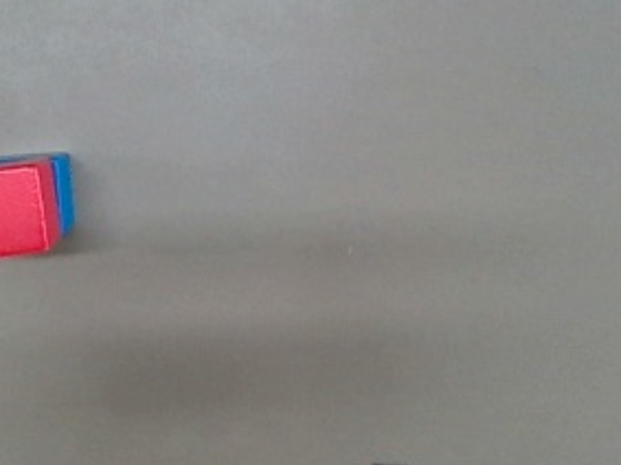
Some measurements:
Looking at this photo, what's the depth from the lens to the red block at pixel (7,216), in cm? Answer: 44.6 cm.
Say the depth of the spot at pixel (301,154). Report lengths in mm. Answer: 561 mm.
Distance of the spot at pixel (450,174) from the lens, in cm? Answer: 57.8 cm.
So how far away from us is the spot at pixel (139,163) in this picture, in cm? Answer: 54.7 cm.
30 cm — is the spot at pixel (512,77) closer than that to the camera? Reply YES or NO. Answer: NO.
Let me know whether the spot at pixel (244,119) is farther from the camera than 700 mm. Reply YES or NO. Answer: NO.
